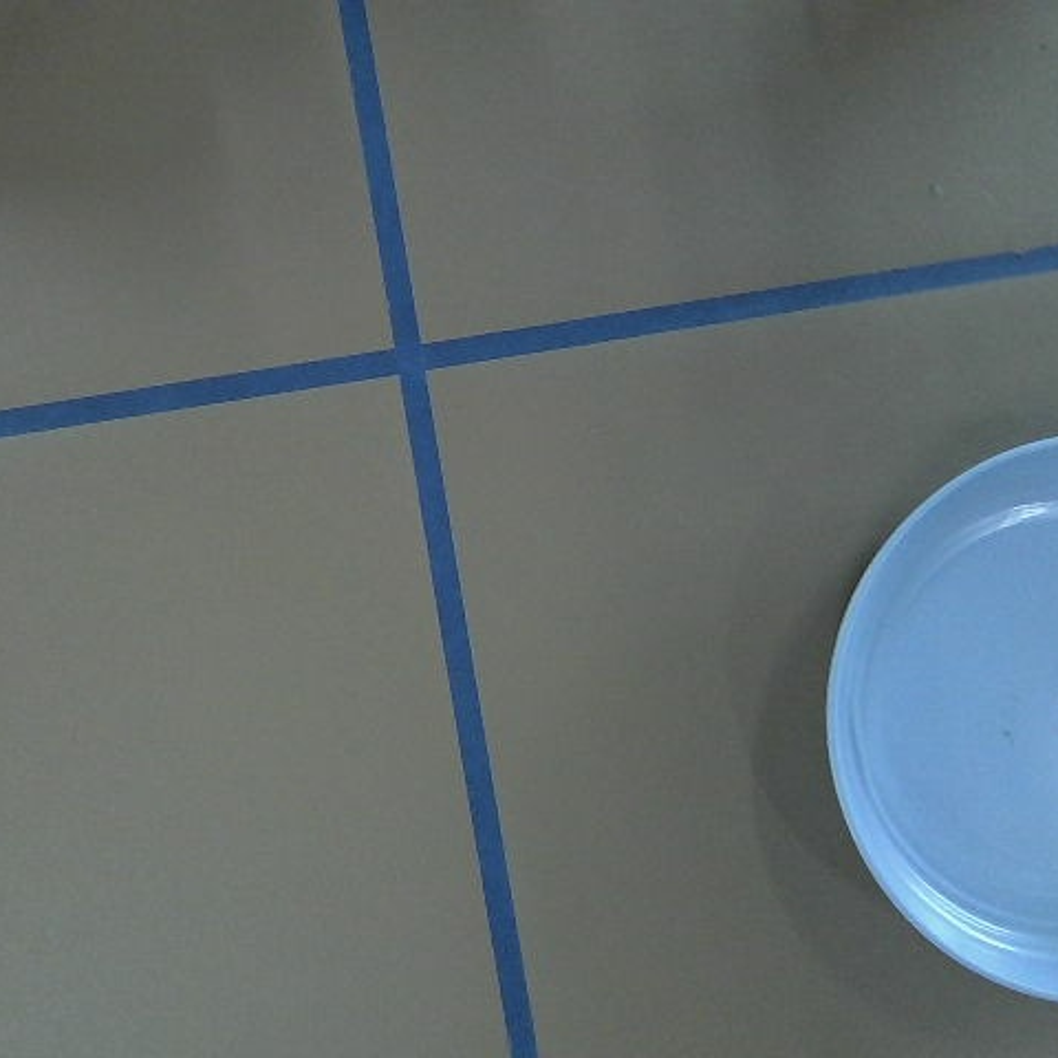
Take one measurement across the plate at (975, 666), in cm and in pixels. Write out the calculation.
Physical size ≈ 17.2 cm
Edge pixels: (973, 470), (973, 968)
Apparent size = 968 - 470 = 498 px
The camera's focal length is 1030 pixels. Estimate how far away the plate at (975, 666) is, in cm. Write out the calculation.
Distance from the camera = focal length · physical size / apparent size = 1030 · 17.2 / 498 = 35.6 cm
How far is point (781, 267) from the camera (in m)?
0.383
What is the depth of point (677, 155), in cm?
38.2
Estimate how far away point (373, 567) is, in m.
0.376
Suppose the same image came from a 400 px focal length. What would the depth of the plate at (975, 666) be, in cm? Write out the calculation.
Distance from the camera = focal length · physical size / apparent size = 400 · 17.2 / 498 = 13.8 cm
